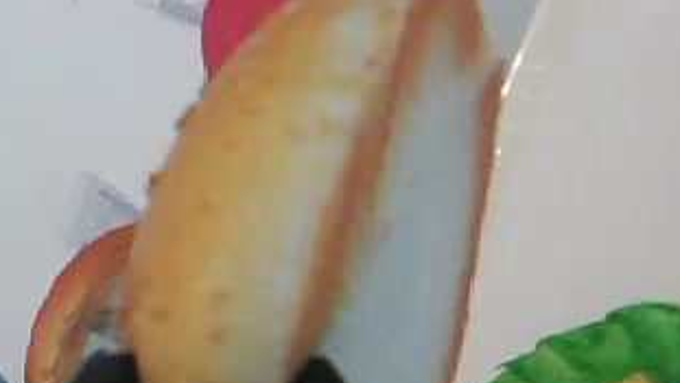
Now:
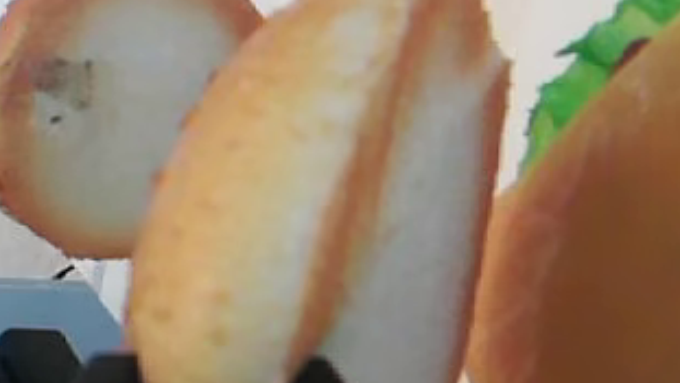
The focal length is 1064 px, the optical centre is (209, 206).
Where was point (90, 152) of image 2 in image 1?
hidden
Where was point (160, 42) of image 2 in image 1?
hidden
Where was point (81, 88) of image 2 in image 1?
[114, 330]
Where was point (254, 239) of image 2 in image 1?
moved
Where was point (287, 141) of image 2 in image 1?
moved
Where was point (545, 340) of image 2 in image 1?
out of view
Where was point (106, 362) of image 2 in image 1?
on the gripper
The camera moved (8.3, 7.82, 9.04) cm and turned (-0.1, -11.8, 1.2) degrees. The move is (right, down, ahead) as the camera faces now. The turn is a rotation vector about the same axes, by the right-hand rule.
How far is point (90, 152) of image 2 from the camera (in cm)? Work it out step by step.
Match in image 1: hidden, so can't triangulate
Depth ≈ 30.8 cm
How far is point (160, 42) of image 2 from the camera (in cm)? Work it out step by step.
Match in image 1: hidden, so can't triangulate
Depth ≈ 30.7 cm
